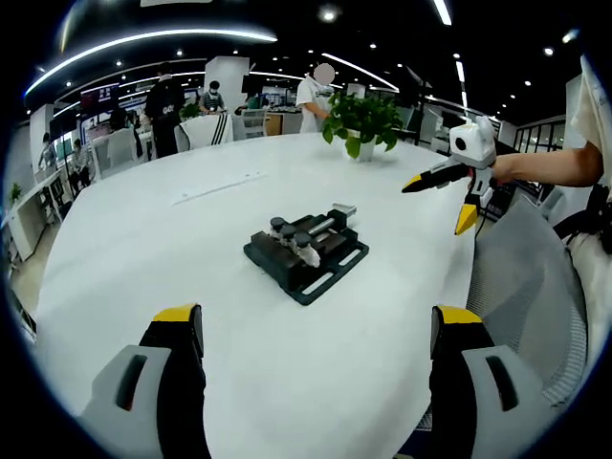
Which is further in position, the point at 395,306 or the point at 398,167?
the point at 398,167

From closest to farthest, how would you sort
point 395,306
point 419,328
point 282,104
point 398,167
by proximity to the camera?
point 419,328, point 395,306, point 398,167, point 282,104

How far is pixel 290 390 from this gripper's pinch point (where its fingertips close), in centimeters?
10.0

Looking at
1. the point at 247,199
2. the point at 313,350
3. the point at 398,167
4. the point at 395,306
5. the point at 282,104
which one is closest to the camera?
the point at 313,350

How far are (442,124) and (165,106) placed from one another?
5.431 m

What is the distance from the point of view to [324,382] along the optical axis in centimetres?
14.5

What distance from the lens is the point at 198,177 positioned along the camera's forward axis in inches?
21.33

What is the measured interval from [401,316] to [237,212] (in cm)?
34.3

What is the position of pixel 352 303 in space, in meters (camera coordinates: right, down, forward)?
(0.047, 0.099, 0.231)

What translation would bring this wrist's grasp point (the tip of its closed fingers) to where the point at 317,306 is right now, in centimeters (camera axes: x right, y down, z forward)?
(0.1, 4.0, 10.9)

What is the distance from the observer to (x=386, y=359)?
0.167 m

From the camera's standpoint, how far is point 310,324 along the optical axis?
0.666ft

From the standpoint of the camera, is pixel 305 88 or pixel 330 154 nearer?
pixel 330 154

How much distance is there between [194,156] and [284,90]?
560.8 centimetres

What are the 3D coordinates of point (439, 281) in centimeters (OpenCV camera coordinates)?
(19.7, 9.2, 26.4)

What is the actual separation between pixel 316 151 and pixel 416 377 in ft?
2.986

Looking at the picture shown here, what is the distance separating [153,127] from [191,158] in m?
1.602

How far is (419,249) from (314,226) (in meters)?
0.199

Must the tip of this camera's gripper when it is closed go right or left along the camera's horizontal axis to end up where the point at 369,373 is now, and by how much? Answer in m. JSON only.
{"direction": "right", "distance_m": 0.051}

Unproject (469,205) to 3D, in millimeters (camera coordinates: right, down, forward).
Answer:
(214, -24, 217)

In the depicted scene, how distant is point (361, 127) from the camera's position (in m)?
0.707

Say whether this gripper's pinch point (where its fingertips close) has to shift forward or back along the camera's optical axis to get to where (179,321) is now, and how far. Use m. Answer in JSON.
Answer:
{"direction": "back", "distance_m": 0.046}

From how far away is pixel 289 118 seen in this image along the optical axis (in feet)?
15.469

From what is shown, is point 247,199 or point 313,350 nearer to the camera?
point 313,350

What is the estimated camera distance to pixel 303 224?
0.327m

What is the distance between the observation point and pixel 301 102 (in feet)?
4.742

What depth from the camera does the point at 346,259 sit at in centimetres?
29.8
